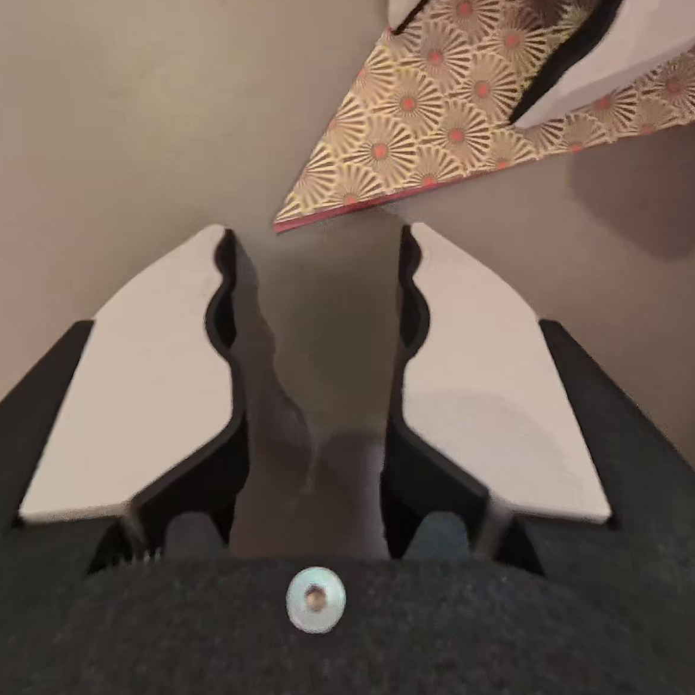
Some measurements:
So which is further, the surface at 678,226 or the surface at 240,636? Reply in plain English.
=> My answer is the surface at 678,226.
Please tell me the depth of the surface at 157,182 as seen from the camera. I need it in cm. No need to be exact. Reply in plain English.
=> I'd estimate 14 centimetres.
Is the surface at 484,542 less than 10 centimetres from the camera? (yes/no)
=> yes
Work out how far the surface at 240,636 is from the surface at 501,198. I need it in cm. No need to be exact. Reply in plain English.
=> Estimated: 14 centimetres.
